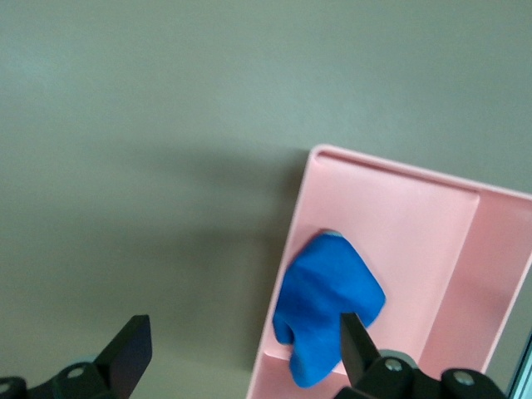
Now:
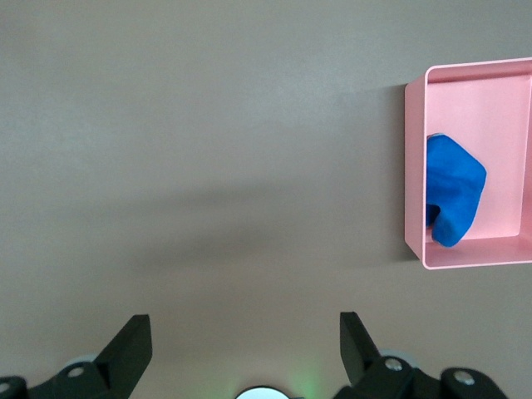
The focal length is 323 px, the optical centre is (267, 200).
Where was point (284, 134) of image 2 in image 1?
[136, 165]
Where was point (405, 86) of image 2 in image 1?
[311, 154]
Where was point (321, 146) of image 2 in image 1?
[180, 197]
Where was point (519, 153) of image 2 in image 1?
[436, 289]
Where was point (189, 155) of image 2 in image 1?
[6, 152]
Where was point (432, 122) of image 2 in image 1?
[334, 213]
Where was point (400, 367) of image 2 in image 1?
on the gripper
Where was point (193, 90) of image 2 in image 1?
[28, 67]
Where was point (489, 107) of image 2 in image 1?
[413, 218]
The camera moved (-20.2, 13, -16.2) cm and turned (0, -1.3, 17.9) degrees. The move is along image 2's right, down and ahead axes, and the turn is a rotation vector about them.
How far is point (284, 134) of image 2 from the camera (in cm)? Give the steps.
Same point in image 1: (136, 165)
Lens distortion: small
Without the rotation = (136, 165) rotated by (0, 1.3, -17.9) degrees = (140, 206)
Shift in x = 140 − 284 = -144 px
Pixels from centre = 140 − 267 = -127 px
Depth = (focal length × move right − pixels from centre × move ahead) / shift = (323 × (-20.2) − (-127) × (-16.2)) / (-144) = (-6524.6 − 2057.4) / (-144) = -8582 / (-144) = 59.6 cm
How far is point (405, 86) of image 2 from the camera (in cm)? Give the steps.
Same point in image 1: (311, 154)
Lens distortion: small
Without the rotation = (311, 154) rotated by (0, 1.3, -17.9) degrees = (302, 141)
Shift in x = 302 − 405 = -103 px
Pixels from centre = 302 − 267 = 35 px
Depth = (focal length × move right − pixels from centre × move ahead) / shift = (323 × (-20.2) − 35 × (-16.2)) / (-103) = (-6524.6 − (-567)) / (-103) = -5957.6 / (-103) = 57.8 cm
